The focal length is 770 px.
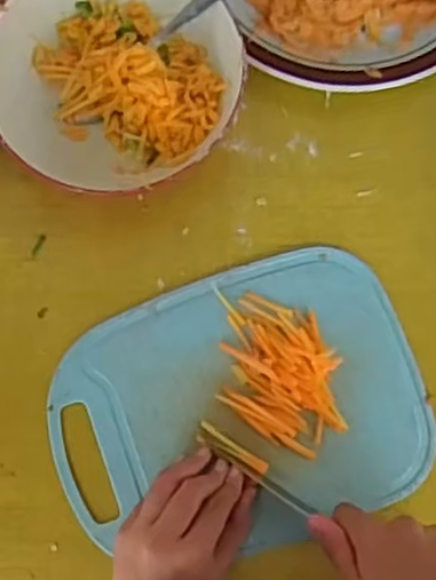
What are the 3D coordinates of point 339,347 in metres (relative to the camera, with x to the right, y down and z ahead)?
(0.083, 0.040, 0.537)

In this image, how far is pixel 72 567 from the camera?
0.50 m

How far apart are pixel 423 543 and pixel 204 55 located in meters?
0.35

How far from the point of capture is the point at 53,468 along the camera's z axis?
51.0cm

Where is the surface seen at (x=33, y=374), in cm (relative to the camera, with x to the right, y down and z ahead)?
(-12.8, 5.9, 52.4)

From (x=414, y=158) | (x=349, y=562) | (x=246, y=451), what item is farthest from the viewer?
(x=414, y=158)

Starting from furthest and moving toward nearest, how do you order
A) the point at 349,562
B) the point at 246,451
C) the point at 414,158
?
the point at 414,158 > the point at 246,451 > the point at 349,562

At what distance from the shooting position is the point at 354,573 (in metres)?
0.46

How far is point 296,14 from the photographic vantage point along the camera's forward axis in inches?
22.55

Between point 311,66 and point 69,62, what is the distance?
0.17 meters

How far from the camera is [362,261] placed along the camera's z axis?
1.799 ft

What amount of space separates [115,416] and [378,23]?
0.34 metres

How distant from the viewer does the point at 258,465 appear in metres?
0.51

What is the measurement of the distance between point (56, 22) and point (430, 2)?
270mm

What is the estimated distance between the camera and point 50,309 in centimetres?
53.3

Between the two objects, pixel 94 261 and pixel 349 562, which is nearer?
pixel 349 562

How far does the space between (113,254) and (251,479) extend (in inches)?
7.14

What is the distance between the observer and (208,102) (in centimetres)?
53.3

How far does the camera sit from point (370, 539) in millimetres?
460

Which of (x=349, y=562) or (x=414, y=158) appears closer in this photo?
(x=349, y=562)

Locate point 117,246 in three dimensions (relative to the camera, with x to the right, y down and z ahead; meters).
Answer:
(-0.071, -0.030, 0.542)

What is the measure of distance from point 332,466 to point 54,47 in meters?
0.35
